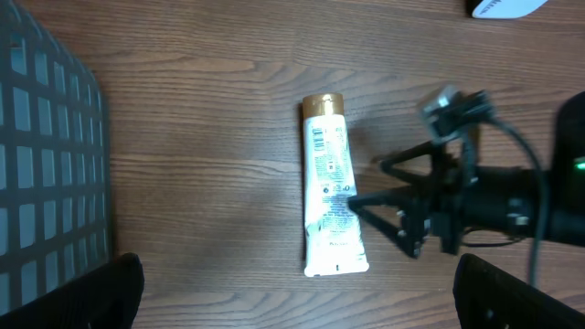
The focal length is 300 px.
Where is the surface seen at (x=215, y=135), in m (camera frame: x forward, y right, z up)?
(0.358, -0.094, 0.036)

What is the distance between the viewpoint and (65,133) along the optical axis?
230 millimetres

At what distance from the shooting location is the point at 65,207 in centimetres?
22.4

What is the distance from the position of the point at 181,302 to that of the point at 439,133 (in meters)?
0.331

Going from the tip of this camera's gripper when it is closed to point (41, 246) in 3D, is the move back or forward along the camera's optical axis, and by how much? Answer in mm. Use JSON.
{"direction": "forward", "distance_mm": 99}

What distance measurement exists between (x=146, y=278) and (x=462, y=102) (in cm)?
37.1

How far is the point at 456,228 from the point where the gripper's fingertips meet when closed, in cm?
20.2

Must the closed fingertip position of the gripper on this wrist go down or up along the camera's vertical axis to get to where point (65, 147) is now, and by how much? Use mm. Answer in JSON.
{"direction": "up", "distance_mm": 48}

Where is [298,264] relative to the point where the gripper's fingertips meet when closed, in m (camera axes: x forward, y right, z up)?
(0.271, 0.007, -0.089)

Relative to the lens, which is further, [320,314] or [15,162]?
[320,314]

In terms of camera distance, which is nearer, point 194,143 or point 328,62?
point 194,143

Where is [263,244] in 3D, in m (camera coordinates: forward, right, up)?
(0.361, -0.036, -0.096)

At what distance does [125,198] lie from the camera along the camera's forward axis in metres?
0.344

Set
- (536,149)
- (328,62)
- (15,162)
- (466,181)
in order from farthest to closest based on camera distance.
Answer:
(536,149) → (328,62) → (466,181) → (15,162)

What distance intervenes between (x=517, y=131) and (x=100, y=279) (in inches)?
19.60

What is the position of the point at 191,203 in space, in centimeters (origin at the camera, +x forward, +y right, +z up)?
(35.3, -12.1, -4.5)

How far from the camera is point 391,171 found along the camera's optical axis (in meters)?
0.349

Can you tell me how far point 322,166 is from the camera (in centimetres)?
33.3

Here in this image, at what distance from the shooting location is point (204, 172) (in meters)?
0.355

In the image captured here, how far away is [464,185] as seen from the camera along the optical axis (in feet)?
0.794

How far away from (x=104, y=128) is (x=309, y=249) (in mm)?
265

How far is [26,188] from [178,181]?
6.72 inches

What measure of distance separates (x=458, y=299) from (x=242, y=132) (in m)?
0.308

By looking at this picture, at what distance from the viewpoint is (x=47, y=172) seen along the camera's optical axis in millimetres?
205

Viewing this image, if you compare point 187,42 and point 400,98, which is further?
point 400,98

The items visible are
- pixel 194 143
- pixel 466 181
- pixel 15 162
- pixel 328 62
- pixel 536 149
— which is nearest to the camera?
pixel 15 162

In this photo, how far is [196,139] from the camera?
0.355 meters
